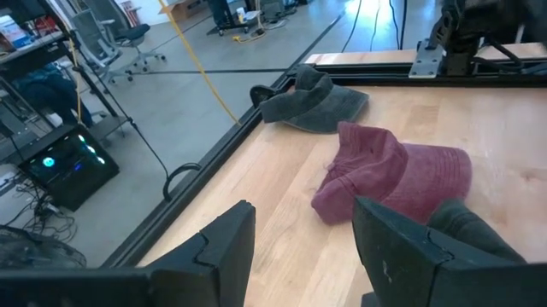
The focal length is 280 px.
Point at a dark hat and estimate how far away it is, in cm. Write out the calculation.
Pixel: (312, 97)
Edges: (299, 129), (328, 74)
Apparent size = sqrt((328 - 299)^2 + (129 - 74)^2) = 62 px
Real size: about 13.2 cm
Depth = focal length * real size / apparent size = 280 * 13.2 / 62 = 59.6 cm
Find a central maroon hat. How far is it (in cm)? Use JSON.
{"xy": [395, 174], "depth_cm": 35.4}
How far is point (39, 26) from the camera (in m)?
2.176
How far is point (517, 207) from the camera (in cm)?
32.6
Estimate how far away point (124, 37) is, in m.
4.002
